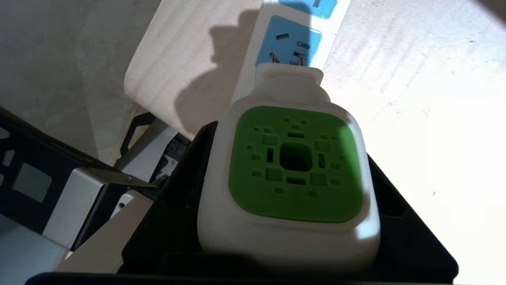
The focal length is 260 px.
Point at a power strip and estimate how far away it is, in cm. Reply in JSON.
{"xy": [297, 24], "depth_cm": 16.1}
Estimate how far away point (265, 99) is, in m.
0.091
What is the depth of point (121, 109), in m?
1.085
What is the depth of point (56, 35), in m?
1.038
